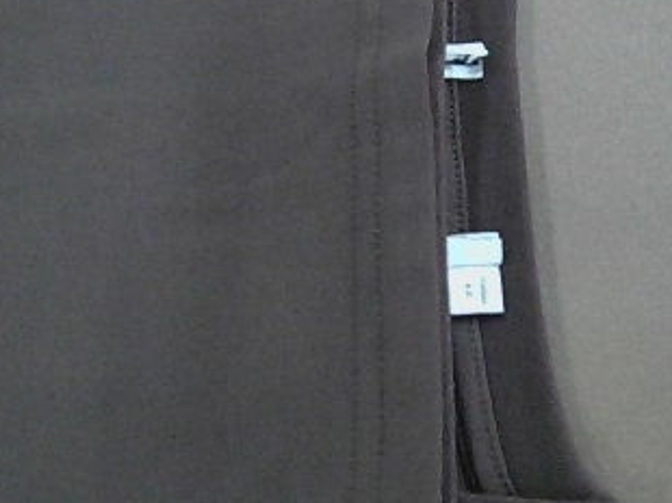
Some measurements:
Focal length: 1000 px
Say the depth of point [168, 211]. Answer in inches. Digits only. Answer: 9.8
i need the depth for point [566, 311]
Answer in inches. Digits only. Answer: 8.6
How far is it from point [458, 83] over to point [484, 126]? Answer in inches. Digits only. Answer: 0.5
